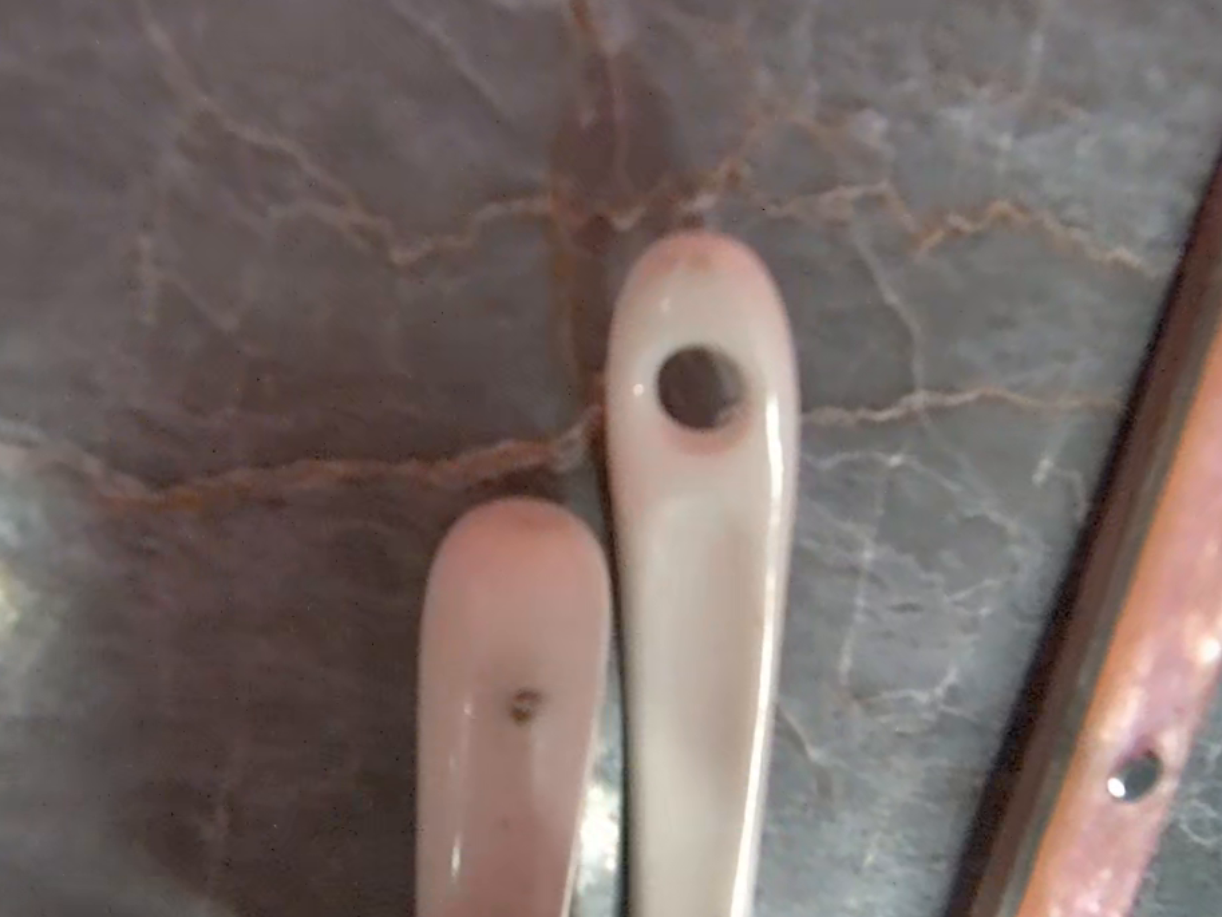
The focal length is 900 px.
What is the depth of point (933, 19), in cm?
7.1
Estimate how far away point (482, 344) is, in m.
0.073
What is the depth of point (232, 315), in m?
0.069
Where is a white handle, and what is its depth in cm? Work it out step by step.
Location: (513, 731)
Edge pixels: (416, 902), (566, 914)
Size in pixels = √((566 − 416)² + (914 − 902)²) = 150 px
Actual size ≈ 1.3 cm
Distance = focal length × actual size / size in pixels = 900 × 1.3 / 150 = 7.8 cm
